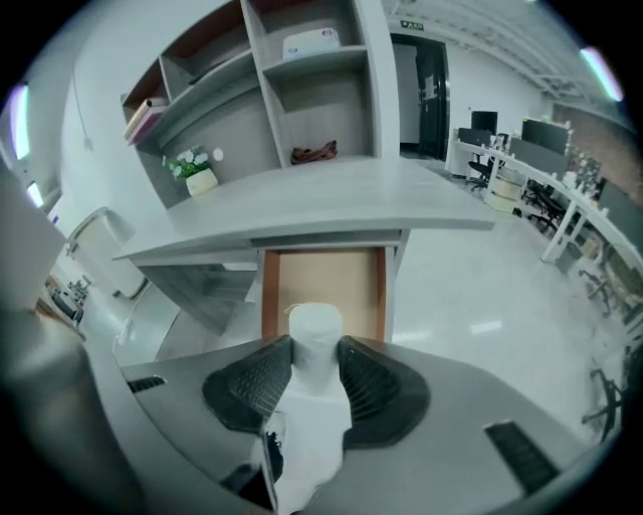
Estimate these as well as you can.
1. Is point (289, 177) at a shallower depth than point (269, 174)? Yes or no?
Yes.
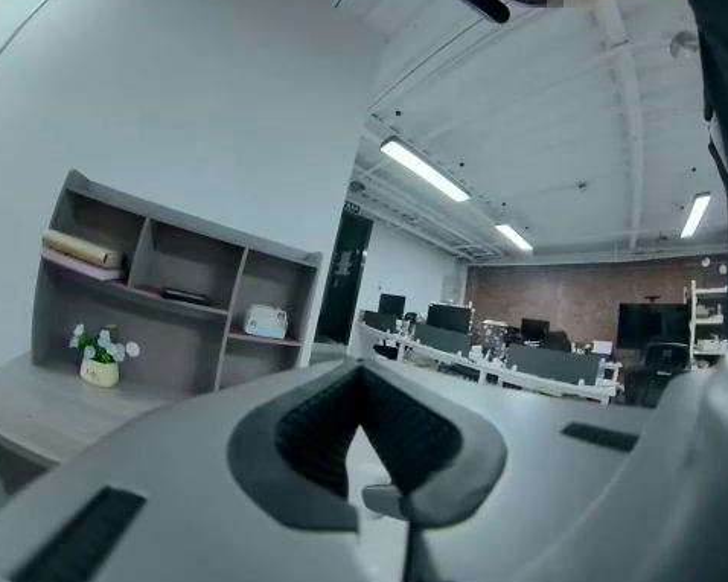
2. Is point (399, 40) at a shallower depth than point (468, 281)? Yes or no?
Yes.
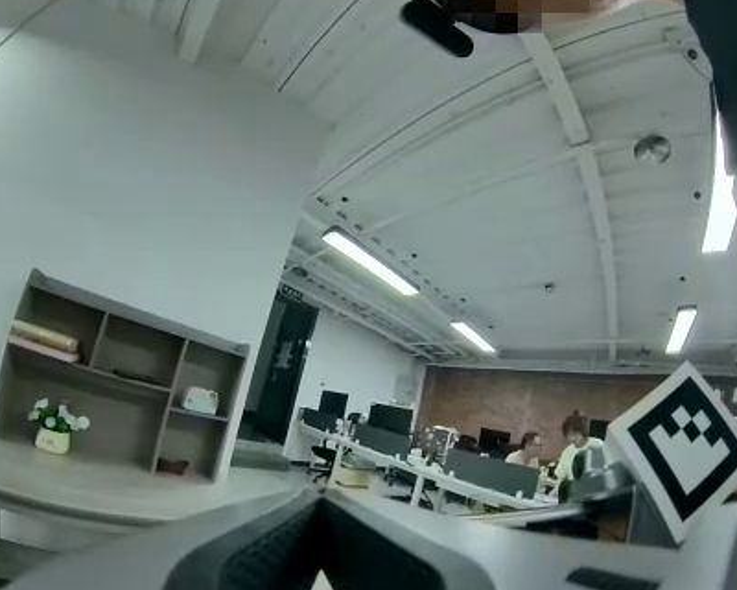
3. Is point (249, 360) at a shallower depth than point (338, 336)? Yes or no?
Yes.
